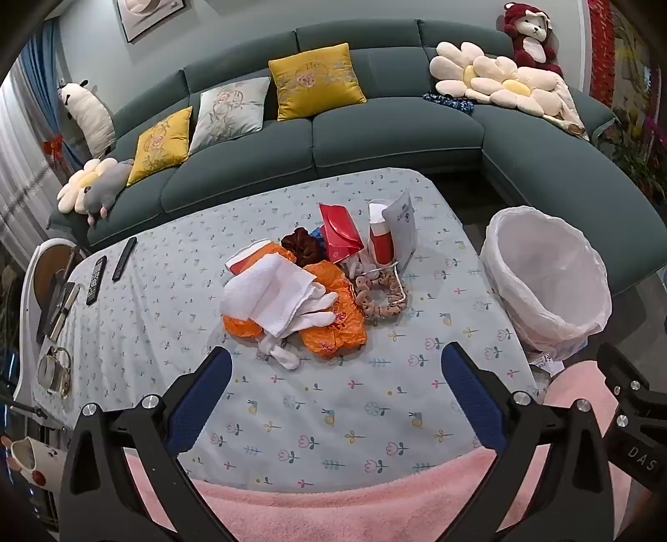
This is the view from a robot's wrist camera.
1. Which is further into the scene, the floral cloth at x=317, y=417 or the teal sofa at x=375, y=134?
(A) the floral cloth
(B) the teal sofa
(B)
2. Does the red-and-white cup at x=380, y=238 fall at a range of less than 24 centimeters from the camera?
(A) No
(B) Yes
(A)
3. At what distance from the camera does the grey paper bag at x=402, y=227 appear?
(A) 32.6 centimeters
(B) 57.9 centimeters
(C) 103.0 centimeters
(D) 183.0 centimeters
(A)
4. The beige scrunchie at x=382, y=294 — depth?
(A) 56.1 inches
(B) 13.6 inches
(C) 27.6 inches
(B)
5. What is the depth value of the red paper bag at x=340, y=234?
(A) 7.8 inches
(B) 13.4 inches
(B)
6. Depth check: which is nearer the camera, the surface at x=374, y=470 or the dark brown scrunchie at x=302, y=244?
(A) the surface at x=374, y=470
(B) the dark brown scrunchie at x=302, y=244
(A)
